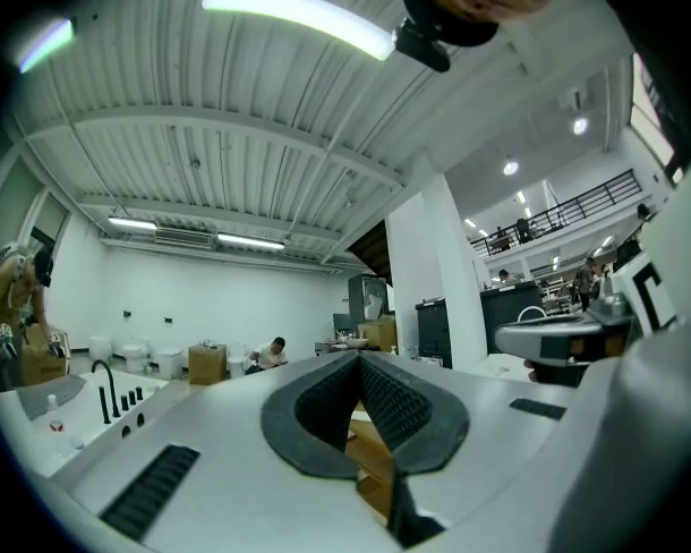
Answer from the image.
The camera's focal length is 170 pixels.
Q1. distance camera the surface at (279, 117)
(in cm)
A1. 118 centimetres

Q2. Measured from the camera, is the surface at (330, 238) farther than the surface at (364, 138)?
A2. yes

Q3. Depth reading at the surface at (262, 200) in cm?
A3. 228 centimetres

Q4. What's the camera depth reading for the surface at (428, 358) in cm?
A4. 133 centimetres

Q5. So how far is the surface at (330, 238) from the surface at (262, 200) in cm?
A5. 135 centimetres

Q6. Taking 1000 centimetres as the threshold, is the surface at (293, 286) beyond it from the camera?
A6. no

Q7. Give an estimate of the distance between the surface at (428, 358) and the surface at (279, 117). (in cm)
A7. 260 centimetres

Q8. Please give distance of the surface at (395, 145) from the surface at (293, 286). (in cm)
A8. 361 centimetres

